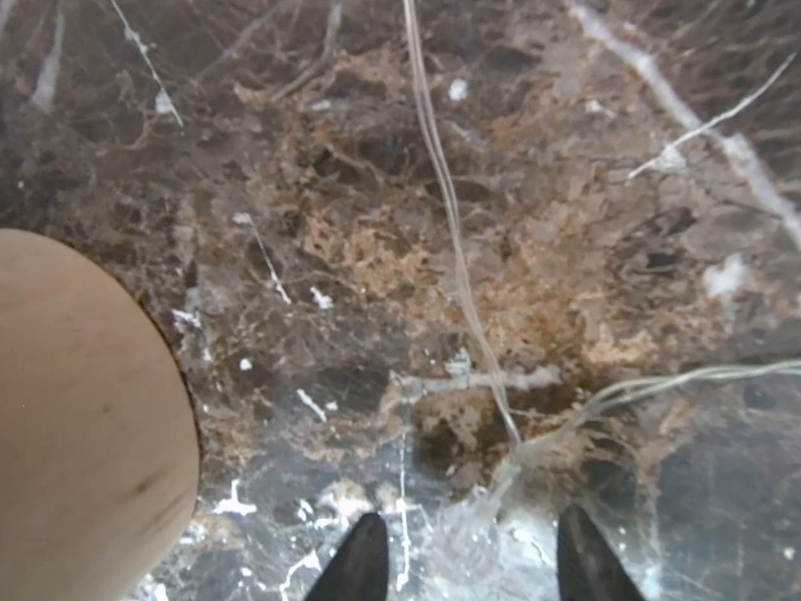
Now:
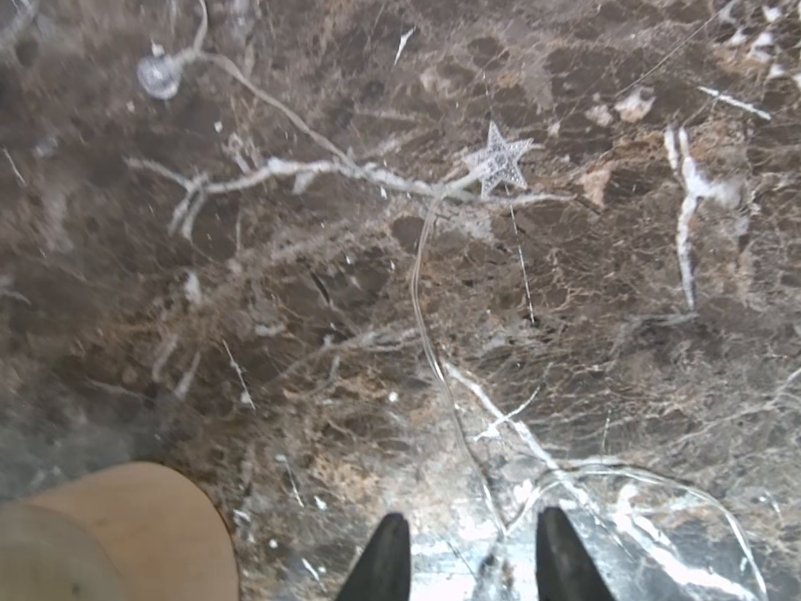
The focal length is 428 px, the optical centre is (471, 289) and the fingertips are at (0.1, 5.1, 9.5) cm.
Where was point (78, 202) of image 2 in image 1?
out of view
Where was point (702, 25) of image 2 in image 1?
out of view
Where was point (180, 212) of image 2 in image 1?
out of view
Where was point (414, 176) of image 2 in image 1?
out of view
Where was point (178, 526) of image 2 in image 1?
[57, 323]
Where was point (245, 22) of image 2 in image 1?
out of view
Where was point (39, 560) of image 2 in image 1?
out of view
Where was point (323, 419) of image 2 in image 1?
[315, 142]
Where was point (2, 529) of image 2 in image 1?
out of view
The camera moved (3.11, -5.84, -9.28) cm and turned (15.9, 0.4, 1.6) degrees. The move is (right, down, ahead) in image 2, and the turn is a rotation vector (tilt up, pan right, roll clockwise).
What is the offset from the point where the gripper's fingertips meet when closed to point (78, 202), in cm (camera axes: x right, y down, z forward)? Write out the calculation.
In image 1: out of view, so can't triangulate
Depth by eye ≈ 22.8 cm
Right of the camera ≈ -21.0 cm
Down from the camera ≈ -4.3 cm
From the fingertips = (right, down, depth) − fingertips = (-21.0, -4.3, 22.8) − (0.1, 5.1, 9.5) = (-21.1, -9.4, 13.3) cm
Would closing now pinch that exact spot? no
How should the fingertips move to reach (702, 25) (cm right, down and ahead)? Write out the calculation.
In image 1: out of view, so can't triangulate
Depth by eye ≈ 18.1 cm
Right of the camera ≈ 9.8 cm
Down from the camera ≈ -10.4 cm
From the fingertips = (right, down, depth) − fingertips = (9.8, -10.4, 18.1) − (0.1, 5.1, 9.5) = (9.7, -15.5, 8.6) cm
Would closing now pinch that exact spot? no
